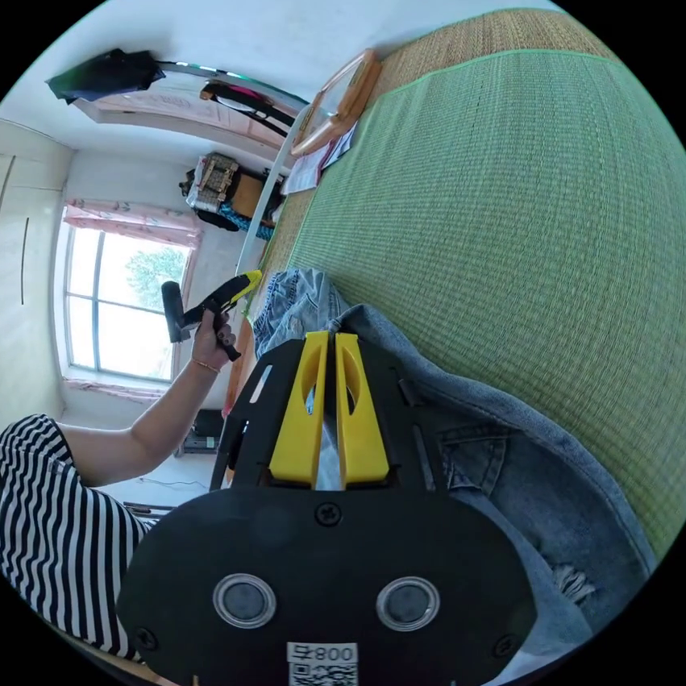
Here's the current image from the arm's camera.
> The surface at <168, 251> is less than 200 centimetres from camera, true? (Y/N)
N.
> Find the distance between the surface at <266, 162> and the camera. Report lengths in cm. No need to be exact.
214 centimetres.
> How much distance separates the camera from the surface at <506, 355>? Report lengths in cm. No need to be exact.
22 centimetres.
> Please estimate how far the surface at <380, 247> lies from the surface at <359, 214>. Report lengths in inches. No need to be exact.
6 inches.
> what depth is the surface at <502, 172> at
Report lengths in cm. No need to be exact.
22 centimetres.
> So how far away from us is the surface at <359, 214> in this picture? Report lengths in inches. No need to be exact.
20 inches.
